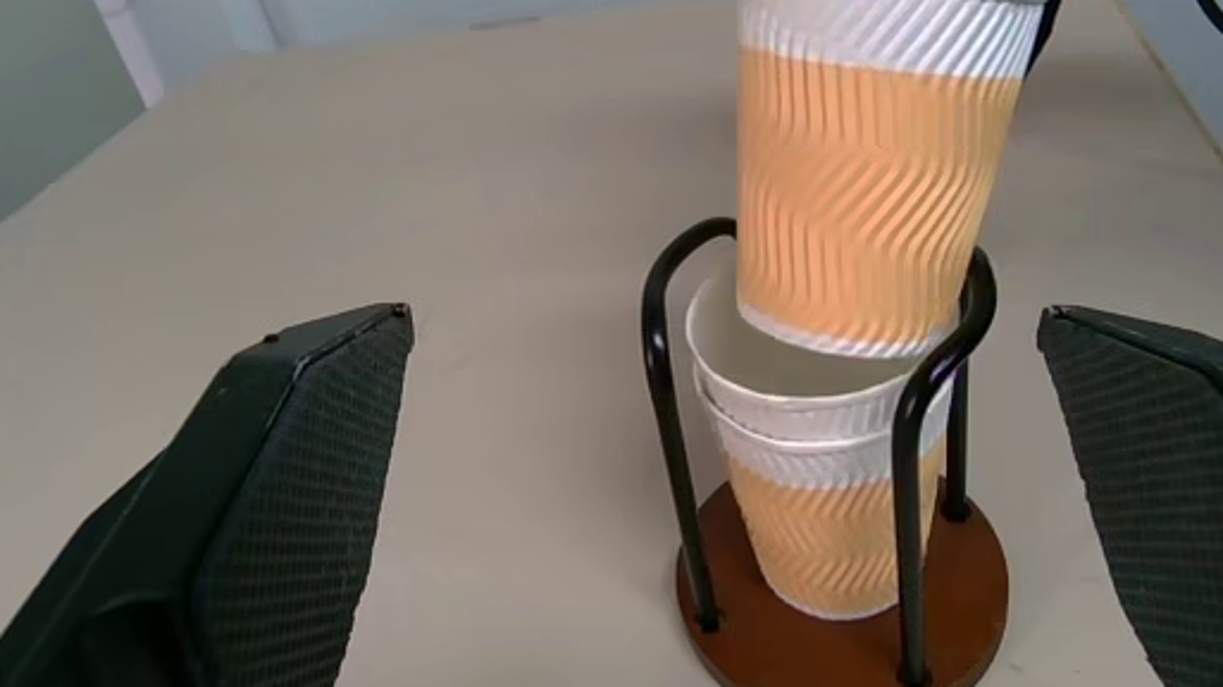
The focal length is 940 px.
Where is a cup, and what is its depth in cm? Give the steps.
Pixel: (878, 75)
Edges: (739, 153), (996, 173)
Size in pixels = √((996 − 739)² + (173 − 153)²) = 258 px
True size ≈ 5.8 cm
Distance from the camera = focal length × true size ÷ size in pixels = 940 × 5.8 ÷ 258 = 21.1 cm
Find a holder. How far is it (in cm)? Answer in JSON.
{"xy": [864, 676], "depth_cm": 25.8}
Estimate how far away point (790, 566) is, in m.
0.262
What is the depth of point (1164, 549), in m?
0.080
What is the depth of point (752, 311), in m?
0.235
